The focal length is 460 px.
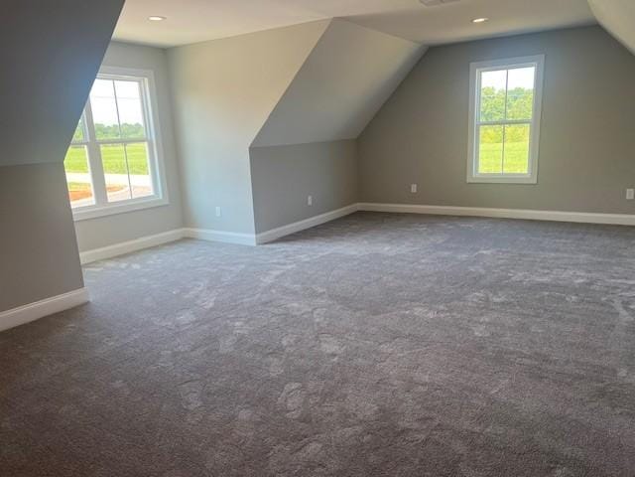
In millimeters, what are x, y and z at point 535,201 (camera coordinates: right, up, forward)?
(2897, 495, 6176)

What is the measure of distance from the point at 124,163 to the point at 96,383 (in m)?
3.38

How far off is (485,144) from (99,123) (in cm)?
488

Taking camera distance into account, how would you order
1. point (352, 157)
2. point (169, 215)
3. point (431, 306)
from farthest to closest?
1. point (352, 157)
2. point (169, 215)
3. point (431, 306)

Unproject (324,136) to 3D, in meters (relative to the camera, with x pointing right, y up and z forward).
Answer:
(0.10, 1.42, 6.47)

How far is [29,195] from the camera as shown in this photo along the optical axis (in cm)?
338

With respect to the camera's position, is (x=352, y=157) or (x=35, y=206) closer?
(x=35, y=206)

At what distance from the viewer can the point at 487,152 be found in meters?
6.43

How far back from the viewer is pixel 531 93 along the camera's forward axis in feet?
19.5

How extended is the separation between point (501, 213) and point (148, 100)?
4.81m

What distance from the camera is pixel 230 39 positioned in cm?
504

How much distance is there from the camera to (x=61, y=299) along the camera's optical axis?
362 cm

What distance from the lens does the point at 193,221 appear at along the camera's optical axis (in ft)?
19.6

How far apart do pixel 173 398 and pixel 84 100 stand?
2.08 m

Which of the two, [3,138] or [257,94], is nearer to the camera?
[3,138]

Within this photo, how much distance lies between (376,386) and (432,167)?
4.98 m

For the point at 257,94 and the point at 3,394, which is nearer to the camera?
the point at 3,394

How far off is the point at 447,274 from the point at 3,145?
3.51 metres

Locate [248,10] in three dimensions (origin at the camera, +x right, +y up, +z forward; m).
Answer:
(-0.58, 1.93, 3.94)

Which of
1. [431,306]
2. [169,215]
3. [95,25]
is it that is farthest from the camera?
[169,215]

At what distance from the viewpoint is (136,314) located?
11.5ft

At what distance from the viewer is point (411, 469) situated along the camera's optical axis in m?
1.80

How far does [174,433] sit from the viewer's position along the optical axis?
6.81 ft
